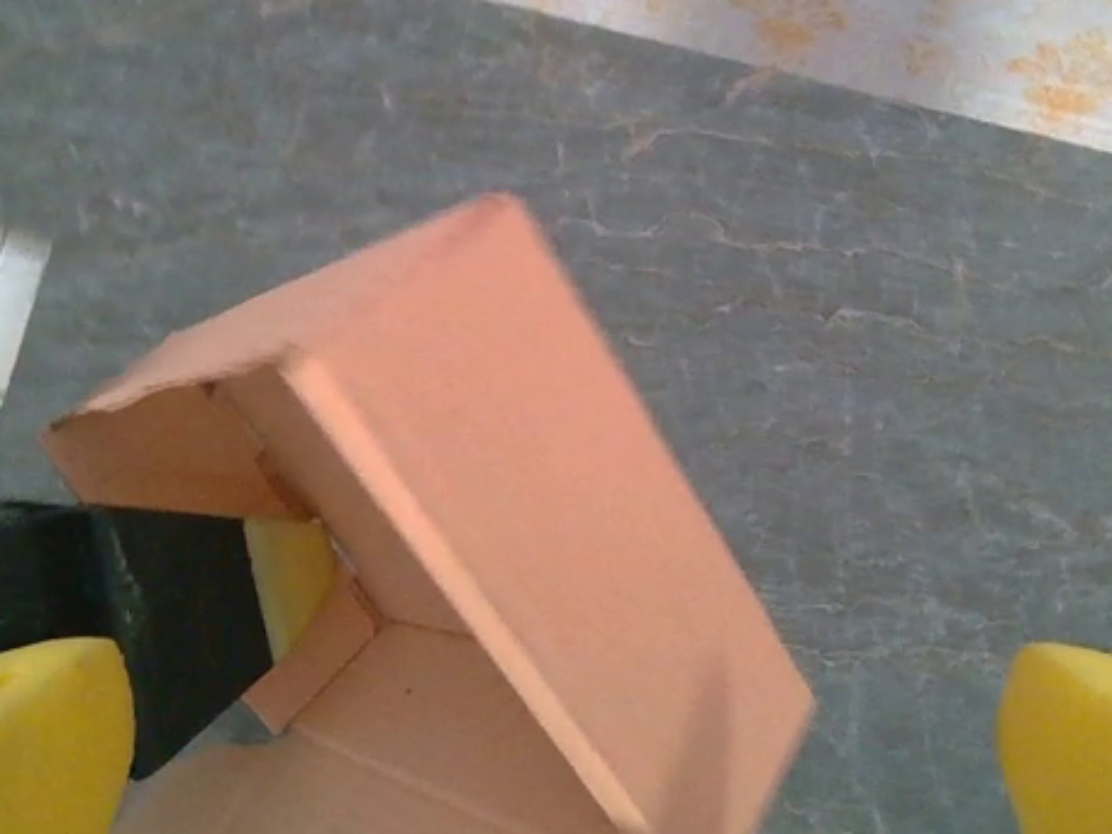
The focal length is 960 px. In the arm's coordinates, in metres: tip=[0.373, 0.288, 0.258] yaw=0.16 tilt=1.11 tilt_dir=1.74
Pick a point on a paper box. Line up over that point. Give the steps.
Paper box: at (547, 701)
Going straight down, the gripper lands at: (575, 784)
Gap right in the image ≈ -0.004 m
Gap up in the image ≈ 0.008 m
Image right, in the arm's axes = (cos(yaw), sin(yaw)) = (cos(0.16), sin(0.16)) = (0.987, 0.159)
Image up, in the arm's axes = (-sin(yaw), cos(yaw)) = (-0.159, 0.987)
Move = gap right × image right + gap up × image up = -0.004 × (0.987, 0.159) + 0.008 × (-0.159, 0.987) = (-0.005, 0.007) m
New position = tip + move = (0.373, 0.288) + (-0.005, 0.007) = (0.368, 0.295) m
Distance to move = √((-0.005)² + 0.007²) = 0.009 m
Lined up before the move (within 0.02 m)? 0.009 < 0.02, so yes
